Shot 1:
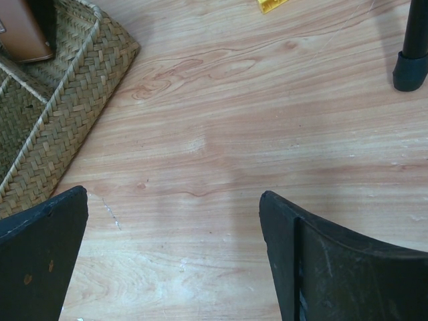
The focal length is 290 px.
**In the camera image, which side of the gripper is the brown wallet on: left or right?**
left

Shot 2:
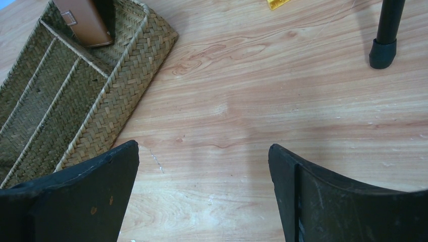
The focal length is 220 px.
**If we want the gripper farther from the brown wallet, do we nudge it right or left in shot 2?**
right

